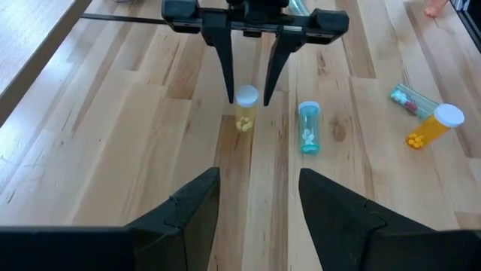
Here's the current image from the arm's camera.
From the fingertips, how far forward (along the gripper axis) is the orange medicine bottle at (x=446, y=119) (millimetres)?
Around 151 millimetres.

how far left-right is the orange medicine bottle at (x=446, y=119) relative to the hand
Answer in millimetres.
Right 206 millimetres.

